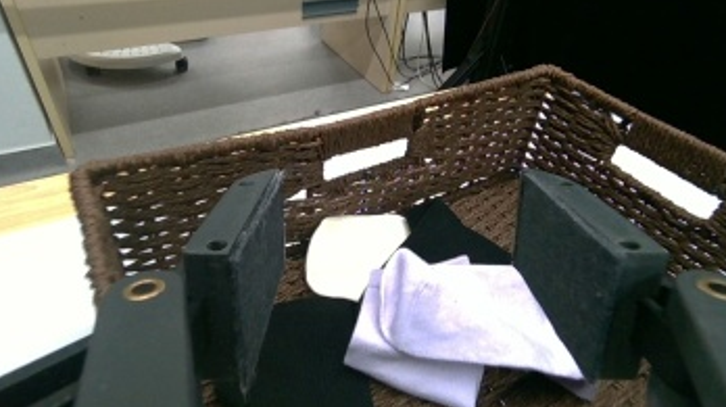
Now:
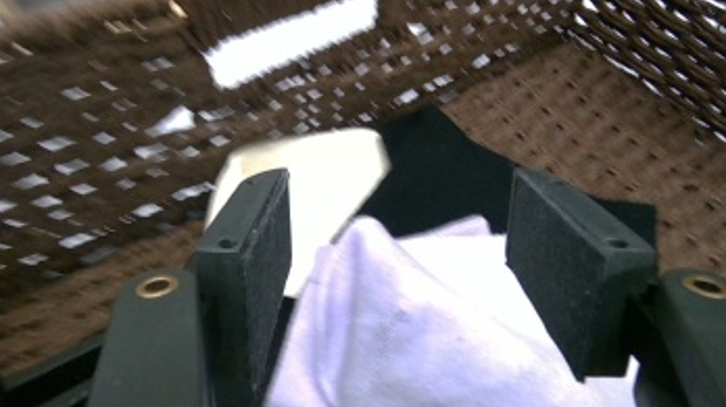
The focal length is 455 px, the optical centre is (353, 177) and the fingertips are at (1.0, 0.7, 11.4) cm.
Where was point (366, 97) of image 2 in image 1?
[396, 197]
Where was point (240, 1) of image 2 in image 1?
[347, 136]
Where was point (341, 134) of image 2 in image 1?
[380, 216]
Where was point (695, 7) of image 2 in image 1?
[582, 159]
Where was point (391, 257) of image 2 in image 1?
[419, 263]
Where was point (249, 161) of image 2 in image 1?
[329, 224]
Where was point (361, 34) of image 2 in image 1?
[398, 159]
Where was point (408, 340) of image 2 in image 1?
[430, 299]
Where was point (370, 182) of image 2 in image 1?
[399, 241]
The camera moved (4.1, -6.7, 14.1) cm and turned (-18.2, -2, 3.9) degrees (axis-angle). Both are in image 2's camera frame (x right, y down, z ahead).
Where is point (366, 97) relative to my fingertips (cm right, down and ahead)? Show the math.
Same point in image 1: (396, 197)
Lens distortion: small
Corrected for the turn = (396, 197) rotated by (18.2, 2, -3.9) degrees = (410, 45)
Shift in y = 45 − 97 = -52 px
Pixels from centre = 45 − 177 = -132 px
Depth = (focal length × move down − pixels from centre × move ahead) ÷ shift = (455 × (-6.7) − (-132) × 14.1) ÷ (-52) = (-3048.5 − (-1861.2)) ÷ (-52) = -1187.3 ÷ (-52) = 22.8 cm
Right of the camera = (x − centre x) × depth ÷ focal length = (366 − 353) × 22.8 ÷ 455 = 0.7 cm
Down from the camera = (y − centre y) × depth ÷ focal length = (97 − 177) × 22.8 ÷ 455 = -4.0 cm
Offset = (right, down, depth) − fingertips = (0.7, -4.0, 22.8) − (1.0, 0.7, 11.4) = (-0.3, -4.7, 11.4) cm
Between the fingers? no
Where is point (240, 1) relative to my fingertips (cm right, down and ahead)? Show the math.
Same point in image 1: (347, 136)
Lens distortion: small
Corrected for the turn = (347, 136) rotated by (18.2, 2, -3.9) degrees = (355, -19)
Shift in x = 355 − 240 = 115 px
Pixels from centre = 355 − 353 = 2 px
Depth = (focal length × move right − pixels from centre × move ahead) ÷ shift = (455 × 4.1 − 2 × 14.1) ÷ 115 = (1865.5 − 28.2) ÷ 115 = 1837.3 ÷ 115 = 16.0 cm
Right of the camera = (x − centre x) × depth ÷ focal length = (240 − 353) × 16.0 ÷ 455 = -4.0 cm
Down from the camera = (y − centre y) × depth ÷ focal length = (1 − 177) × 16.0 ÷ 455 = -6.2 cm
Offset = (right, down, depth) − fingertips = (-4.0, -6.2, 16.0) − (1.0, 0.7, 11.4) = (-5.0, -6.9, 4.6) cm
Between the fingers? no
